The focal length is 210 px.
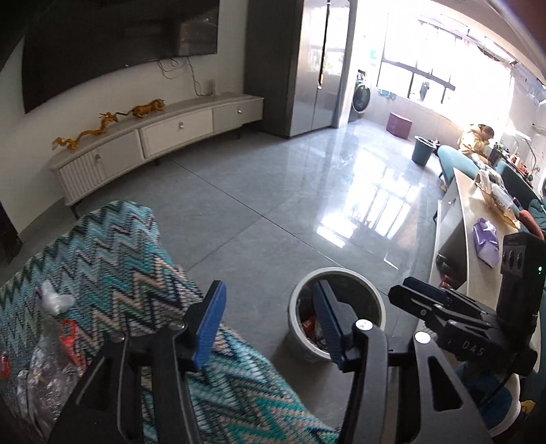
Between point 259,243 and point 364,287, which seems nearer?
point 364,287

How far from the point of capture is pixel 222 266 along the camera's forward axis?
0.829 m

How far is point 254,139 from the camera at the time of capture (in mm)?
1802

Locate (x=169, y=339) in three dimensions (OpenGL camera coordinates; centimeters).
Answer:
(-3.9, -4.2, -6.6)

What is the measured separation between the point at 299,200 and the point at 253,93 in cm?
136.7

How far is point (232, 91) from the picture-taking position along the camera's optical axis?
1.727 metres

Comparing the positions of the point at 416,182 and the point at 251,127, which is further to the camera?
the point at 251,127

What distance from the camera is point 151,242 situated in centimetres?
29.5

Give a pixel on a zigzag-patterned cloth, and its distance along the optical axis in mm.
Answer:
(112,259), 257 mm

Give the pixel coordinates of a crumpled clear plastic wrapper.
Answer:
(44, 362)

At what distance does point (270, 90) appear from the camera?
5.371 feet

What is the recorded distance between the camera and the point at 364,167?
1.625 metres

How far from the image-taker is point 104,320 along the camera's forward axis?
0.190 m

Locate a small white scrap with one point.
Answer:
(55,300)

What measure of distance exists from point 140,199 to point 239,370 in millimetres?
1233

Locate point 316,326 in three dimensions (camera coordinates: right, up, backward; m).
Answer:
(0.135, -0.281, -0.559)

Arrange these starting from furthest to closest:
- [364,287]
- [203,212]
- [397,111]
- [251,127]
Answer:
1. [397,111]
2. [251,127]
3. [203,212]
4. [364,287]

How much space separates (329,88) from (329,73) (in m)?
0.194

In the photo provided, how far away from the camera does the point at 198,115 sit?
4.384 feet

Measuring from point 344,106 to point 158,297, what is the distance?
108.93 inches

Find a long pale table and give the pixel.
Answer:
(482, 284)

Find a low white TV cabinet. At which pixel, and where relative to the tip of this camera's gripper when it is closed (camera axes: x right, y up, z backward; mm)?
(153,136), offset (-787, 668, -1019)

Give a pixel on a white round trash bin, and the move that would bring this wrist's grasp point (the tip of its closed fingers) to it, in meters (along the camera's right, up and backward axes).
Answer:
(338, 273), offset (0.182, -0.080, -0.404)
